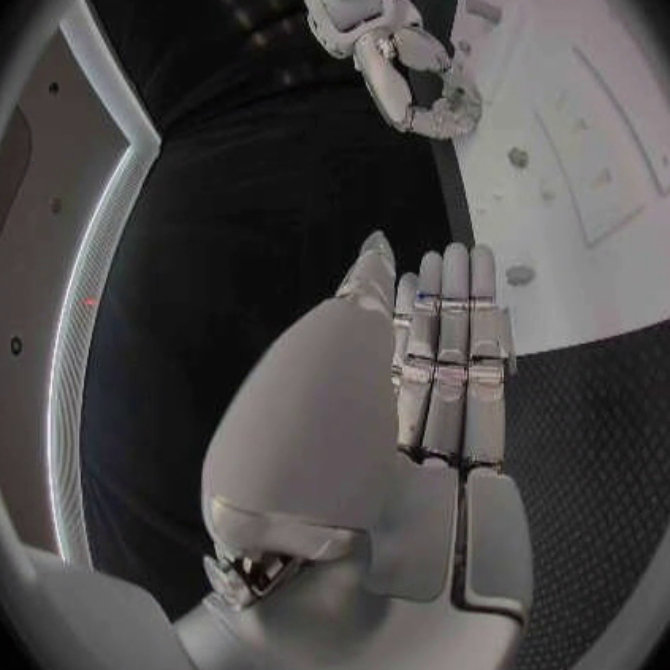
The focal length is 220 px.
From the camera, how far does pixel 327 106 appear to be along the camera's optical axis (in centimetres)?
87.3

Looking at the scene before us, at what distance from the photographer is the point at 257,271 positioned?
2.330 ft

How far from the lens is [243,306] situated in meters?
0.687

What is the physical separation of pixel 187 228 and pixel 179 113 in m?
0.884

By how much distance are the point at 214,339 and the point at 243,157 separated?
71.5cm

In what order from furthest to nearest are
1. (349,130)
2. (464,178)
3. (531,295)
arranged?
(349,130) → (464,178) → (531,295)

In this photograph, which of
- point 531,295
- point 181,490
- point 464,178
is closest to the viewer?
point 531,295

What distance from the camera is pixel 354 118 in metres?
0.838

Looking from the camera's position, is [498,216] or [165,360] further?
[165,360]

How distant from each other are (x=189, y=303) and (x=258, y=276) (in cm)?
30.1

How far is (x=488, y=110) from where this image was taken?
0.530 ft

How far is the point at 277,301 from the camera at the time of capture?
2.218 ft

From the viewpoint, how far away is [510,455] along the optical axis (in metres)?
0.183

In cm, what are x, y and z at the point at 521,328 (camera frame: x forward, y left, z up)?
(17.3, -19.2, 0.3)

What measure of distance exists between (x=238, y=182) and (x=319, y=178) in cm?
37.7

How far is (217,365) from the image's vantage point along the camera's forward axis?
653 mm

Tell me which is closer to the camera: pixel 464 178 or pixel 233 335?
pixel 464 178

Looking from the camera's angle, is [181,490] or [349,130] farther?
[349,130]

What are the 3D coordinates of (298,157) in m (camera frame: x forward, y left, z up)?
(0.807, 0.163, 0.610)

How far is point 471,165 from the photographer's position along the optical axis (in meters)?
0.237

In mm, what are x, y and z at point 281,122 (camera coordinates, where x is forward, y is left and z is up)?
(874, 285, 856)

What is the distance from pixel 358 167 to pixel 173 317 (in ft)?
2.855

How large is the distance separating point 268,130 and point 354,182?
558 mm
